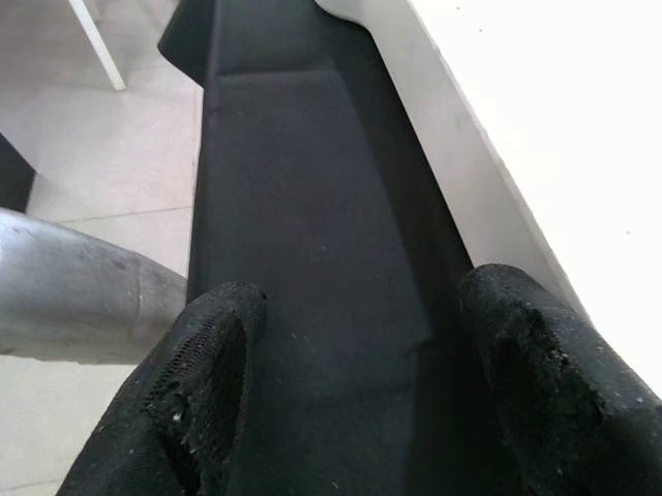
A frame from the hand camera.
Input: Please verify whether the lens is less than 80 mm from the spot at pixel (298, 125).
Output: nope
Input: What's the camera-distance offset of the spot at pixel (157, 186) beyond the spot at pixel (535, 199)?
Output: Roughly 758 mm farther from the camera.
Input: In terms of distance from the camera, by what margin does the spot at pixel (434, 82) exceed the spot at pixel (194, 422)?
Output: Around 62 mm deeper.
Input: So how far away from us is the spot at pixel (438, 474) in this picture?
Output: I'd say 91 mm.
